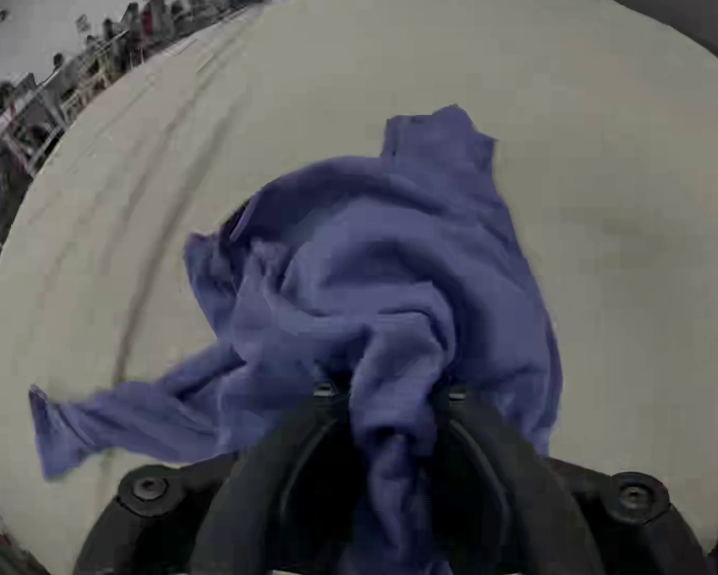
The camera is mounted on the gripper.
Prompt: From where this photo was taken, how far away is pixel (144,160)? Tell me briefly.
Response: 35.1 cm.

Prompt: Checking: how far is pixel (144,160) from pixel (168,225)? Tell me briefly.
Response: About 20.8 cm apart.

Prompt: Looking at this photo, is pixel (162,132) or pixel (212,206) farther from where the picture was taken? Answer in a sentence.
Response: Pixel (162,132) is the more distant one.

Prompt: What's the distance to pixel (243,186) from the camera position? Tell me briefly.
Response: Close to 24.6 cm.

